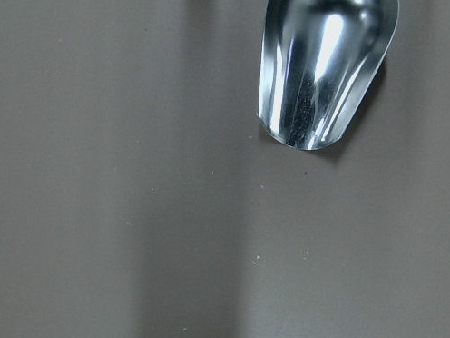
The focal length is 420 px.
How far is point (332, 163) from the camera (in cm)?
34.7
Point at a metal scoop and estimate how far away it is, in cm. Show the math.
Position in the image: (327, 32)
Endpoints: (261, 61), (378, 69)
Size in pixels = sqrt((378 - 261)**2 + (69 - 61)**2) = 117 px
Real size ~ 9.0 cm
Depth = focal length * real size / size in pixels = 420 * 9.0 / 117 = 32.3 cm
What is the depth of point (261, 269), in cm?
35.2
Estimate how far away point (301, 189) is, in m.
0.349
